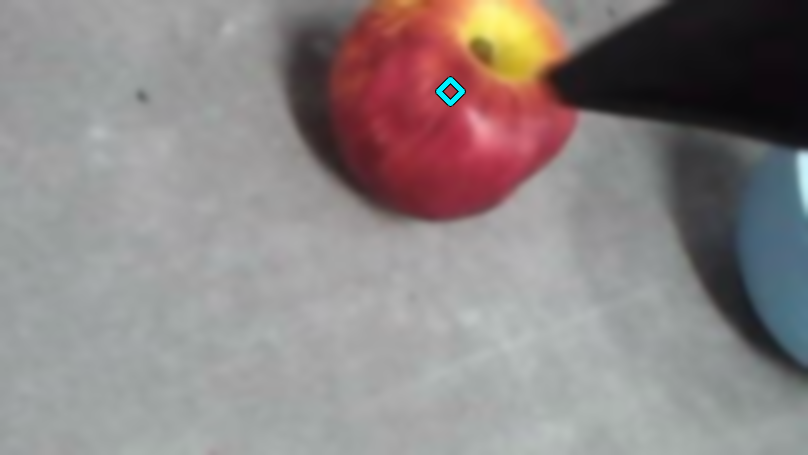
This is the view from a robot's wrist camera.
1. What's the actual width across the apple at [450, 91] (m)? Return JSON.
{"value_m": 0.079}
